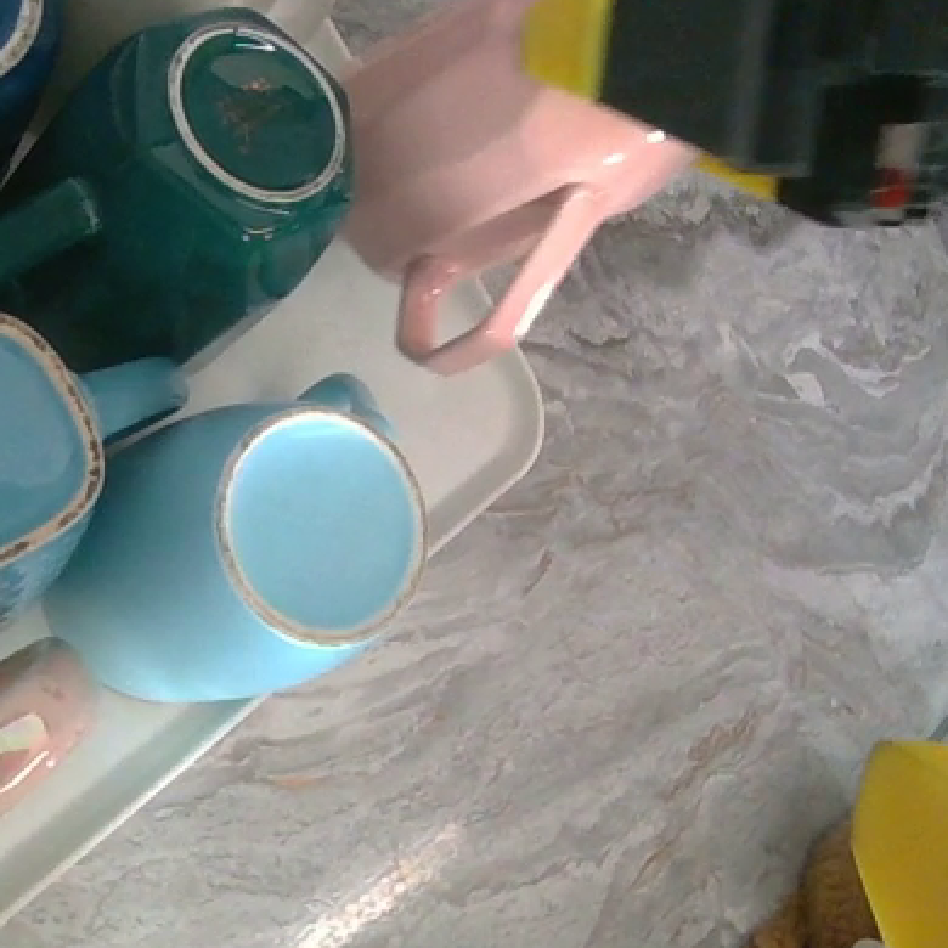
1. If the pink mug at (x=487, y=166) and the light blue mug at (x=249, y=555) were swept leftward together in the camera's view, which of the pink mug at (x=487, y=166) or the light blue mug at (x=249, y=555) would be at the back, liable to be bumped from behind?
the pink mug
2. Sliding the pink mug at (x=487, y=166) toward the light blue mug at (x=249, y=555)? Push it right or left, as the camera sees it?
left
